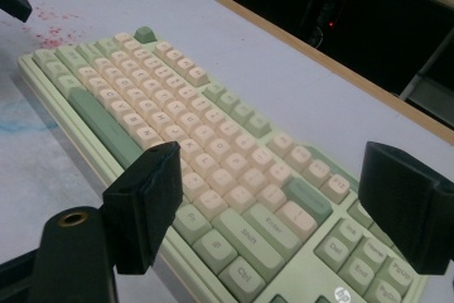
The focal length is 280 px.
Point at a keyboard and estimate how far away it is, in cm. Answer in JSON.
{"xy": [274, 239], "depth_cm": 17.4}
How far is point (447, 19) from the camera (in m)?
1.261
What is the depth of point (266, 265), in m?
0.159
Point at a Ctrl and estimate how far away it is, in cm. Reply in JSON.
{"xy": [242, 280], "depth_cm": 15.2}
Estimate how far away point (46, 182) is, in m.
0.194
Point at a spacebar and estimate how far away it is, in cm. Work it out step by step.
Location: (126, 152)
Edge pixels: (95, 133), (112, 117)
Size in the image = sqrt((112 - 95)^2 + (133 - 117)^2) = 23 px
Physical size ≈ 1.7 cm
Depth = focal length * physical size / size in the image = 280 * 1.7 / 23 = 20.7 cm
